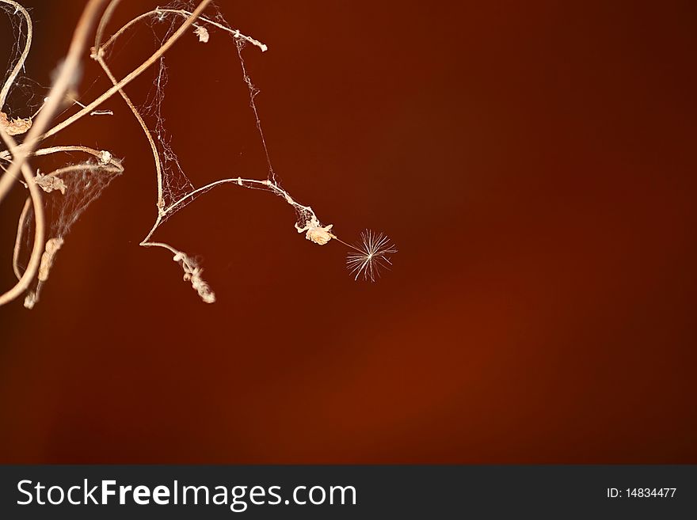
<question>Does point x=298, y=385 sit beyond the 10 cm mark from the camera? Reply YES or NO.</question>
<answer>YES</answer>
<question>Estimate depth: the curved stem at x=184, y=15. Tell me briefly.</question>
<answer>Around 19.8 cm.</answer>
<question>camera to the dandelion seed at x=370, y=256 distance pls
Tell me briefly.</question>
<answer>Somewhere near 22.5 cm.</answer>
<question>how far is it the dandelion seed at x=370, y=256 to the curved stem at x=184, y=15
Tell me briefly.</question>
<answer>I get 7.7 cm.</answer>
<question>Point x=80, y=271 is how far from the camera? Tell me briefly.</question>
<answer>Approximately 23.4 cm.</answer>
